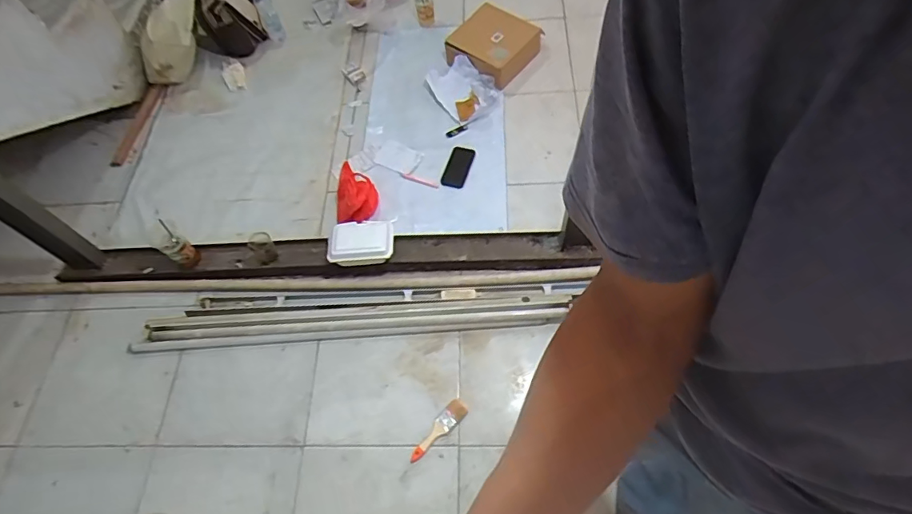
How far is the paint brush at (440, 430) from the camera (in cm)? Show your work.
Opposite edges: (463, 402), (410, 462)
Real size parallel to the image plane: about 20.5 cm
Apparent size = sqrt((463 - 410)^2 + (462 - 402)^2) = 80 px
Focal length: about 510 px
Distance from the camera = focal length * real size / apparent size = 510 * 20.5 / 80 = 130.7 cm
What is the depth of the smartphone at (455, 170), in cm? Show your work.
Opposite edges: (466, 148), (450, 187)
Real size parallel to the image plane: about 14.4 cm
Apparent size = sqrt((466 - 450)^2 + (187 - 148)^2) = 42 px
Distance from the camera = focal length * real size / apparent size = 510 * 14.4 / 42 = 174.9 cm
